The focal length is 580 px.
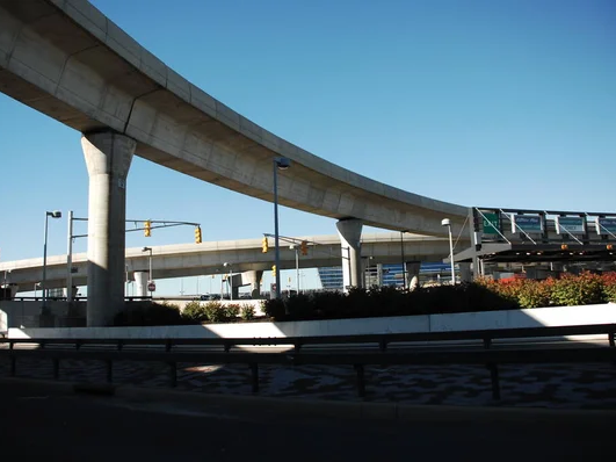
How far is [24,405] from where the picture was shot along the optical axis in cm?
1012

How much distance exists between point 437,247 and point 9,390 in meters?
67.3

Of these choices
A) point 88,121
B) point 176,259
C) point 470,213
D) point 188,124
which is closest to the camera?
point 88,121

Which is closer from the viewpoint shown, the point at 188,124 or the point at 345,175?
the point at 188,124

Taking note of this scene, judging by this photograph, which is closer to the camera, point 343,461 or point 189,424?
point 343,461

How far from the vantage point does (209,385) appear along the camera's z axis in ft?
37.2

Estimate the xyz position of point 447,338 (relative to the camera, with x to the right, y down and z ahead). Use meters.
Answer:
(2.97, 2.29, 12.33)

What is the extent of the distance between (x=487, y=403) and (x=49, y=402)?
7775mm

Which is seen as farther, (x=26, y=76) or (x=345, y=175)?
(x=345, y=175)

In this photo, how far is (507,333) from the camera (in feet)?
37.8

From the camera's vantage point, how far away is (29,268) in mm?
75388

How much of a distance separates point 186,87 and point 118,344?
1333 cm

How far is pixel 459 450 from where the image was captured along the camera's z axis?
243 inches

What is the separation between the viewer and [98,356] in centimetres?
1195

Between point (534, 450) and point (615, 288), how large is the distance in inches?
620

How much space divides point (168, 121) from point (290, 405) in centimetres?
2117

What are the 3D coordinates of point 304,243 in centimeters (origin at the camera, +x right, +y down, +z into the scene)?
(-31, 106, 5028)

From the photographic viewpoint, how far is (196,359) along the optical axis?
10455 mm

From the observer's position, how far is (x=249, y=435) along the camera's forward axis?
7.26 m

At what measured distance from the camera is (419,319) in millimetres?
19889

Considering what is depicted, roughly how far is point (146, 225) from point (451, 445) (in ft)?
113

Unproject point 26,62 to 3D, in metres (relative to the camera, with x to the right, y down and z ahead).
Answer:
(-9.68, -5.80, 19.64)

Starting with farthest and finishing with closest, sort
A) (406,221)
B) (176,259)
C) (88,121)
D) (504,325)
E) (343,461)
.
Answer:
1. (176,259)
2. (406,221)
3. (88,121)
4. (504,325)
5. (343,461)
